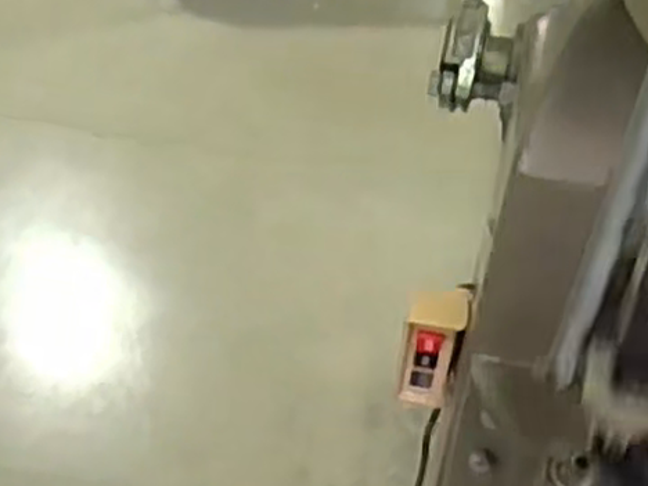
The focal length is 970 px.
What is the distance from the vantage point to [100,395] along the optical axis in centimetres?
189.5

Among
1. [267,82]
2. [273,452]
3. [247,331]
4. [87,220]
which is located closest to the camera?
[273,452]

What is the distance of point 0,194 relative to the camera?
2327mm

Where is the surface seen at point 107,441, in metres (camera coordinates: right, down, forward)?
(-0.407, 0.372, 1.817)

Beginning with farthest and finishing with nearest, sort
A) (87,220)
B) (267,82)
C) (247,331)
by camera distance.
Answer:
1. (267,82)
2. (87,220)
3. (247,331)

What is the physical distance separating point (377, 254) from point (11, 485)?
2.738ft

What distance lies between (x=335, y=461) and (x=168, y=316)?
53.8cm

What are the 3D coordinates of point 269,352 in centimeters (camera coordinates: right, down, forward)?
(-10.7, 21.3, 189.6)

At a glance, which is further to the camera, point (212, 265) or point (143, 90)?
point (143, 90)

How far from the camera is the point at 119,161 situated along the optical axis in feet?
8.002

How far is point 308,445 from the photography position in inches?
67.36

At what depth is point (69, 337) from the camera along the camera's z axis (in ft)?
6.508

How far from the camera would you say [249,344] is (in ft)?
6.295

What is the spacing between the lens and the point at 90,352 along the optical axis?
1.961 metres

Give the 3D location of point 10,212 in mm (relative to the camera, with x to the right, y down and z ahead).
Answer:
(-741, -72, 2277)

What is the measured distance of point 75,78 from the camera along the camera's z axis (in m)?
2.682

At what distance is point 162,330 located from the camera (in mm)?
1991

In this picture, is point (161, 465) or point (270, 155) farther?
point (270, 155)

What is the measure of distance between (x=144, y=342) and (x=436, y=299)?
127.3 centimetres

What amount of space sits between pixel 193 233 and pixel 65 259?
29.0cm

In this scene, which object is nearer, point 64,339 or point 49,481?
point 49,481

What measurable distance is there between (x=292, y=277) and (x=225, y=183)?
396 mm

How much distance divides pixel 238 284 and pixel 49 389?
439mm
